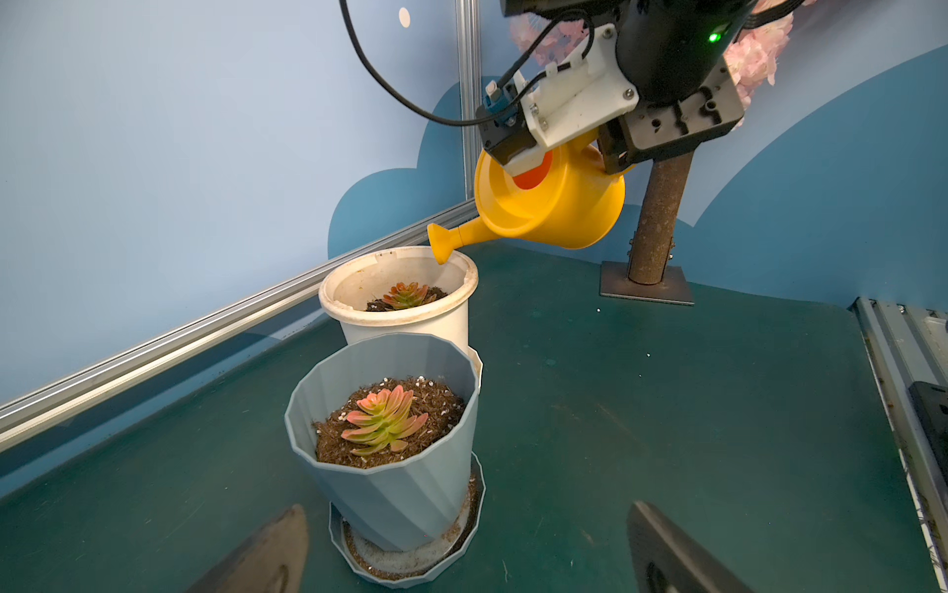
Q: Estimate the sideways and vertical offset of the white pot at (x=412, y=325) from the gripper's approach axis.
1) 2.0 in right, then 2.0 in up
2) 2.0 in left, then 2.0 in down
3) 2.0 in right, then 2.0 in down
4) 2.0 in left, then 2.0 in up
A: 2
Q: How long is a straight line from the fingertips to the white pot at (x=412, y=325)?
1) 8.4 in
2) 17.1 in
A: 1
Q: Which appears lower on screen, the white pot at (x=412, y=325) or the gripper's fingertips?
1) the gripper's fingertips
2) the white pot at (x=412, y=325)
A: 1
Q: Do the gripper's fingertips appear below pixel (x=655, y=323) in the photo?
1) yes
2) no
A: 1
